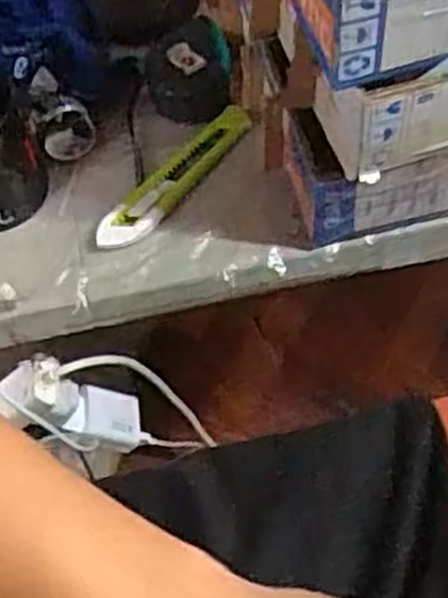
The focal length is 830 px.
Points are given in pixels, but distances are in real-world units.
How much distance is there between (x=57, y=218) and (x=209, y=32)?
0.188m

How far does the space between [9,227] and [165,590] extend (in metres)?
0.409

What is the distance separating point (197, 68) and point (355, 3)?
263mm

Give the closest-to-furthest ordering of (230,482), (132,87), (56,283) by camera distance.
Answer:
(230,482) < (56,283) < (132,87)

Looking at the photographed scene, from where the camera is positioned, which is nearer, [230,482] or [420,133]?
[230,482]

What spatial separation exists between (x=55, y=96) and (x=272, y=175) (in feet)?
0.572

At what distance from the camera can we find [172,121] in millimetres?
652

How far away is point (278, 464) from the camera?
37.1 centimetres

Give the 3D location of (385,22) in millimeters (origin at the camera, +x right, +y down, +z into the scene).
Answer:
(80, -137, 411)

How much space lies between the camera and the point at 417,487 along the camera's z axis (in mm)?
354

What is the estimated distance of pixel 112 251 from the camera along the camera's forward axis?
1.981 feet

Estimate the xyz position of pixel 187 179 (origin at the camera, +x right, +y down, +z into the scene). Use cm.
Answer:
(-2.7, -8.9, 62.1)

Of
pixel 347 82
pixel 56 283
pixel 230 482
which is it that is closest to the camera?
pixel 230 482

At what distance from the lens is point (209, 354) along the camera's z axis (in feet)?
4.577

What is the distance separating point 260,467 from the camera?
372mm

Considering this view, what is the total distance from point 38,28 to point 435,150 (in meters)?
0.304

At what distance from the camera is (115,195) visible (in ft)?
2.029

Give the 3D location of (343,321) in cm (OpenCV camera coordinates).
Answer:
(19.3, 3.7, 135.0)

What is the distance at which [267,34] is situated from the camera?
22.93 inches

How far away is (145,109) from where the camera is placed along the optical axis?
65.3 cm

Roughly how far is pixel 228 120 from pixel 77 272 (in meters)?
0.174

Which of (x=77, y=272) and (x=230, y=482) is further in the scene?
(x=77, y=272)

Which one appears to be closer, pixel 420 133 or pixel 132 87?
pixel 420 133
